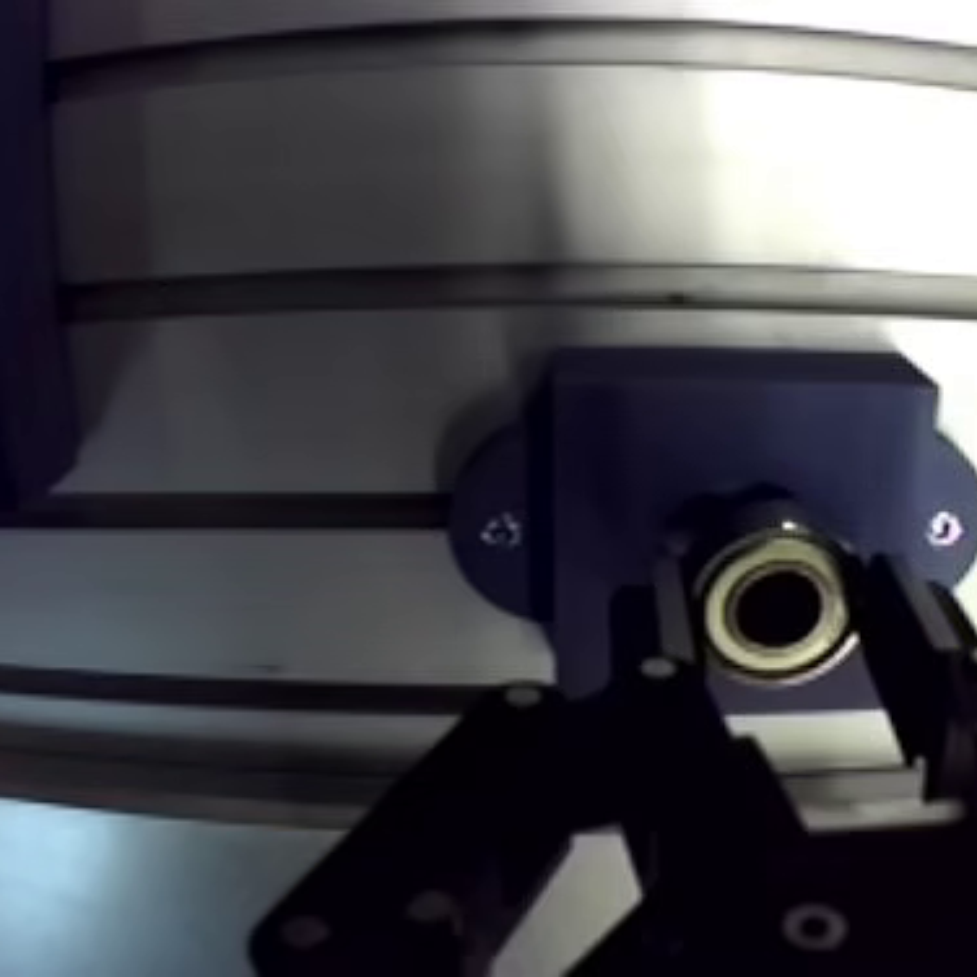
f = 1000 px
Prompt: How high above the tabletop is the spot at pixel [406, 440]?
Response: Around 0.0 centimeters.

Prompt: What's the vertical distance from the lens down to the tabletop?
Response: Around 19.9 centimeters.

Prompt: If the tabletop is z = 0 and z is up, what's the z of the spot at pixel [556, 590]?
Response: Around 2.5 centimeters.

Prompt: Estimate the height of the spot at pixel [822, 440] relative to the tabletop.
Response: Around 2.5 centimeters.

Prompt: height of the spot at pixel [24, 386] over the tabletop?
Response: Around 2.3 centimeters.

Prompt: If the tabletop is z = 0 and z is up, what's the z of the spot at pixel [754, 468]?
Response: Around 2.5 centimeters.

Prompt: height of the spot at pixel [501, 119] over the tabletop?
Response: Around 0.0 centimeters.

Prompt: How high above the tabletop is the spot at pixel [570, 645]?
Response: Around 2.7 centimeters.

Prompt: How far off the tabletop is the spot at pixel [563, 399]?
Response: Around 2.3 centimeters.

